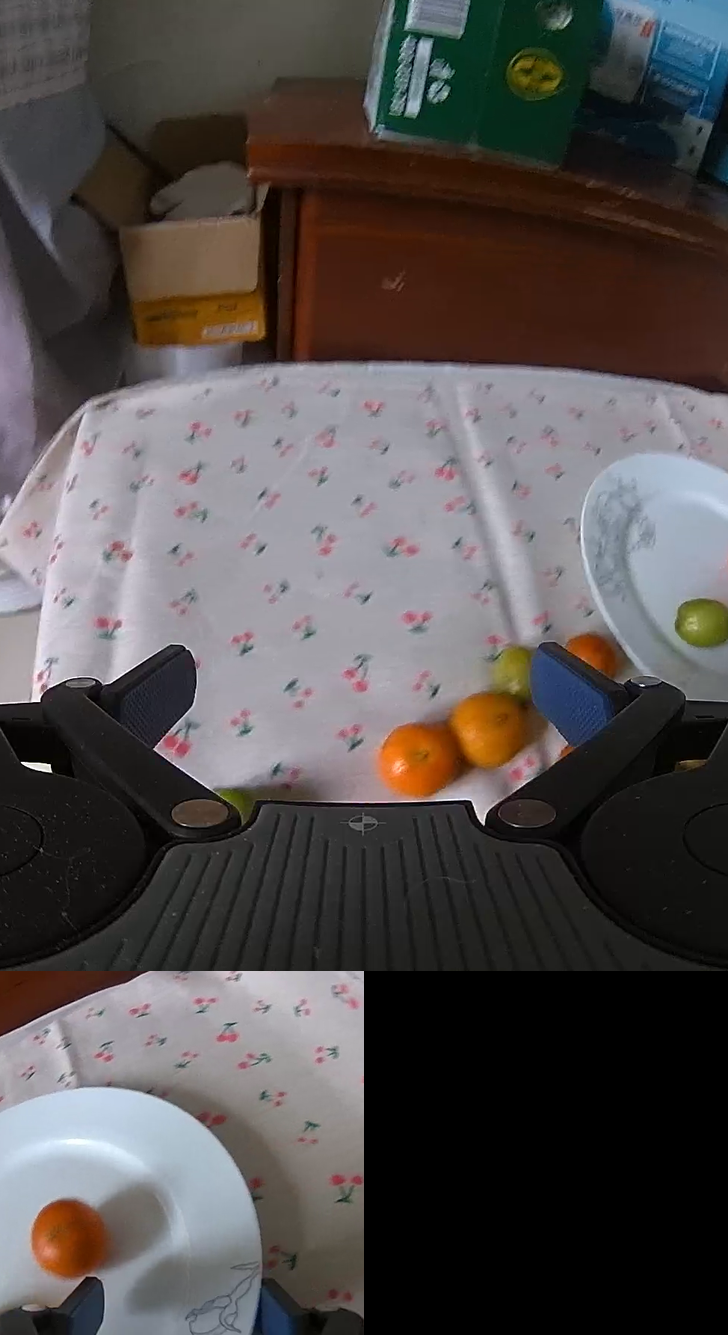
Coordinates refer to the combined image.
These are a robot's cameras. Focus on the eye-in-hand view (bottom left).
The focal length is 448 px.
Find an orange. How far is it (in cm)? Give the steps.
Pixel: (68, 1237)
Opposite edges: (33, 1255), (104, 1222)
Apparent size = √((104 − 33)² + (1255 − 1222)²) = 78 px
True size ≈ 3.3 cm
Depth = focal length × true size / apparent size = 448 × 3.3 / 78 = 19.0 cm
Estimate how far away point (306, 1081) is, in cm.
22.1
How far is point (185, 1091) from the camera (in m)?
0.24
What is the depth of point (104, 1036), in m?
0.28
